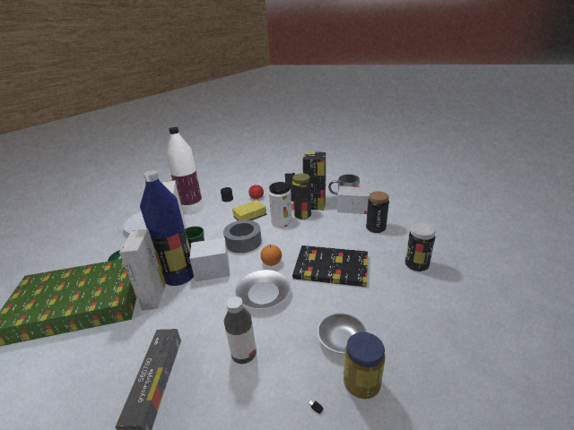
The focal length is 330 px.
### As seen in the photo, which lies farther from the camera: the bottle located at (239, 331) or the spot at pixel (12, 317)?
The spot at pixel (12, 317).

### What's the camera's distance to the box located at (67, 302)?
77.6 centimetres.

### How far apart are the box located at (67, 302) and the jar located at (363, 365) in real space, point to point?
68.9 centimetres.

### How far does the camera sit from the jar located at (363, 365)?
54.5 centimetres.

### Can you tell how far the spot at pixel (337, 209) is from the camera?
116.4 centimetres.

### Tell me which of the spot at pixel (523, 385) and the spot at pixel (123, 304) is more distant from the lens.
The spot at pixel (123, 304).

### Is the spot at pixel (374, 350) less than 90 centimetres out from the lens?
Yes.

